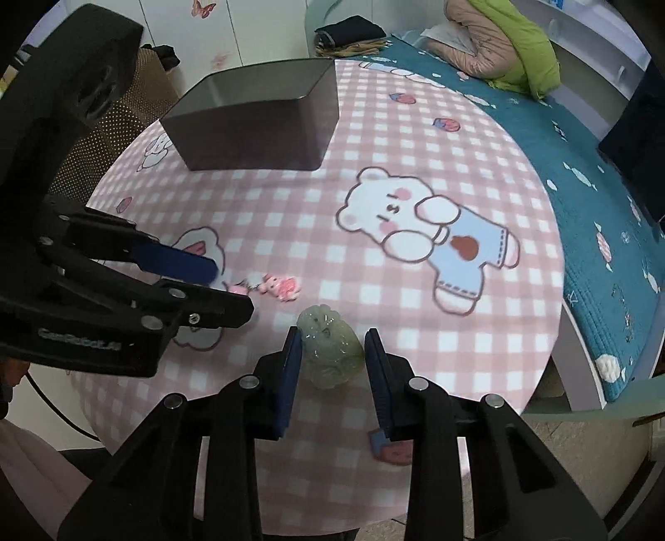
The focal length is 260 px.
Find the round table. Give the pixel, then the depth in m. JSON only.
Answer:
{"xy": [477, 354], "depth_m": 0.128}

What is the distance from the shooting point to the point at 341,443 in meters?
0.116

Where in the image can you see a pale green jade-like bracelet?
[332, 352]

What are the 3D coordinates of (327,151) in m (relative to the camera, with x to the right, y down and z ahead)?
(-0.003, -0.104, 0.207)

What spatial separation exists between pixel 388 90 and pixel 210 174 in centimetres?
22.9

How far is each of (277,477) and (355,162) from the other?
23.0 centimetres

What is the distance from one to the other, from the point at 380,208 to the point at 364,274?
0.170 ft

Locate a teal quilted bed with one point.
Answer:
(582, 199)

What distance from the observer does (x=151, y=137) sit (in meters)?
0.276

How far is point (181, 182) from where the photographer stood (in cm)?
21.3

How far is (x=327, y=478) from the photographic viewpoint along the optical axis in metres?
0.107

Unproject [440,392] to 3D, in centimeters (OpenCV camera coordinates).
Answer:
(3.5, 3.9, 7.1)

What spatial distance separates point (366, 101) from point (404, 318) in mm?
241

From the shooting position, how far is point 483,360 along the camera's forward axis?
0.125m

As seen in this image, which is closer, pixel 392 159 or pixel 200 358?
pixel 200 358

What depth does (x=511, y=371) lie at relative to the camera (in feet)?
0.391

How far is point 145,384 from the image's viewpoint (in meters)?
0.134

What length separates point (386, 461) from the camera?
0.356 feet

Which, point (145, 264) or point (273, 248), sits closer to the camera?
point (145, 264)

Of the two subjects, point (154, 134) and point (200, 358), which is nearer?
point (200, 358)
